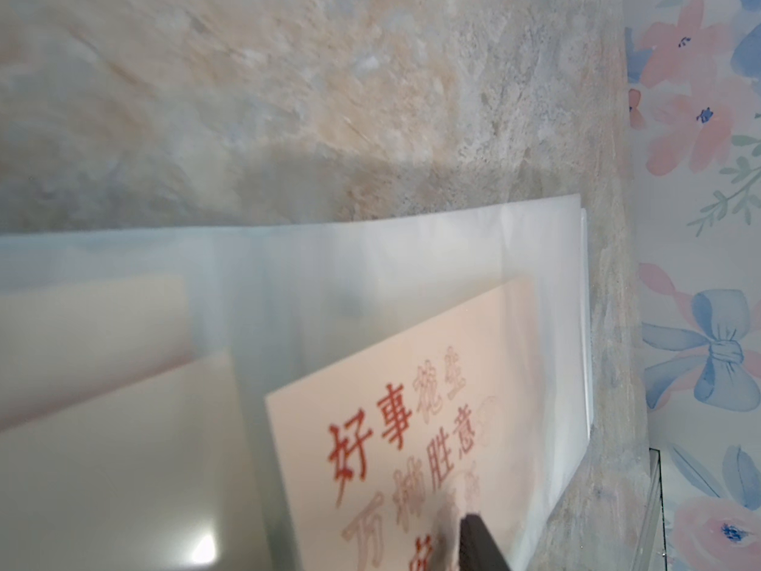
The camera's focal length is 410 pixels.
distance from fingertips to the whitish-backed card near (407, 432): 1.0 in.
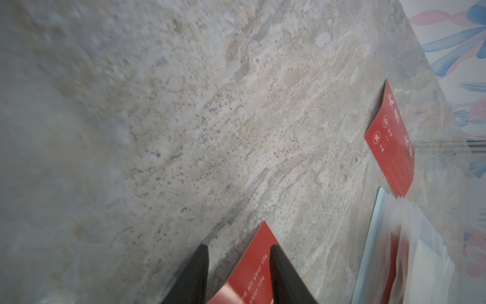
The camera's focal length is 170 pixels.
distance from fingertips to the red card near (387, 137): 8.8 in.
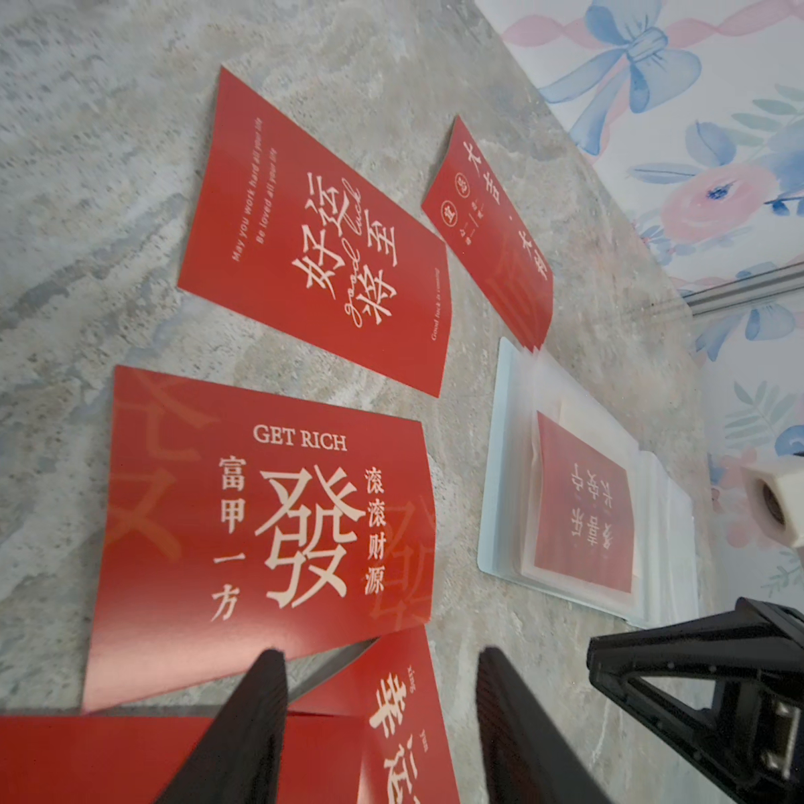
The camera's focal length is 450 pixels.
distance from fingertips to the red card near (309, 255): 5.9 in.
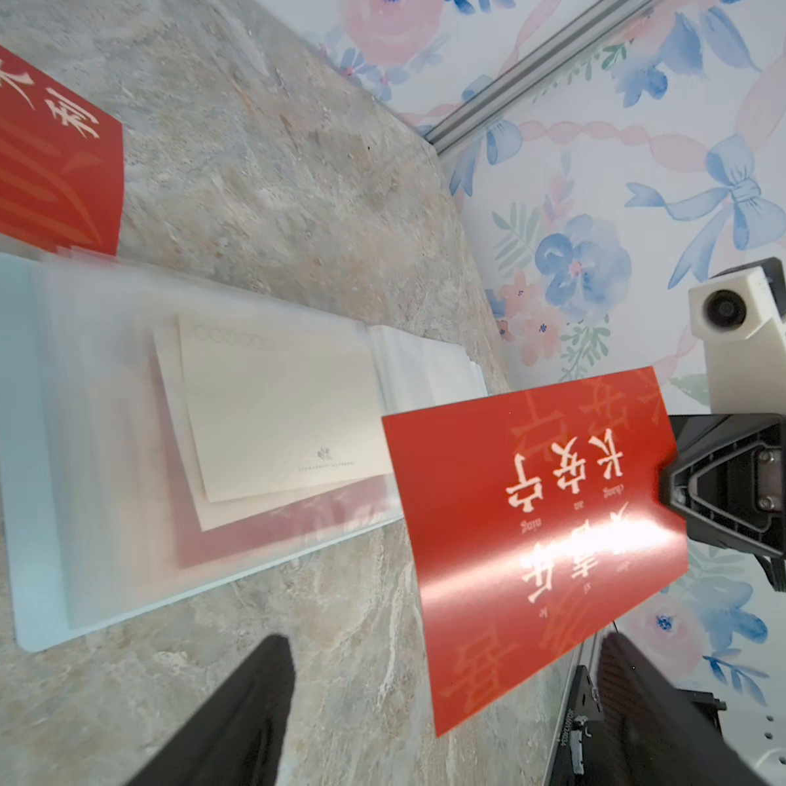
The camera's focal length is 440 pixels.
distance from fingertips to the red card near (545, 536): 2.8 in.
